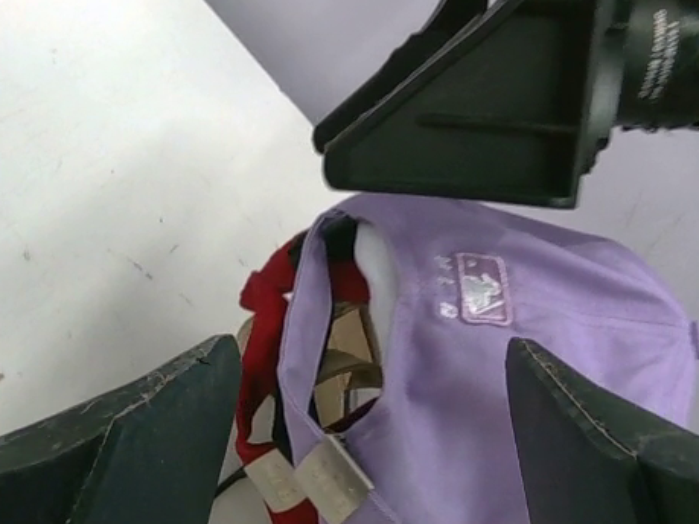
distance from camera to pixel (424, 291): 0.187 m.
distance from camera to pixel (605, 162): 0.594 m.
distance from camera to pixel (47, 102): 0.415 m.
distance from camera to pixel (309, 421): 0.183 m.
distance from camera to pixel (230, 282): 0.455 m.
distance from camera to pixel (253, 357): 0.202 m.
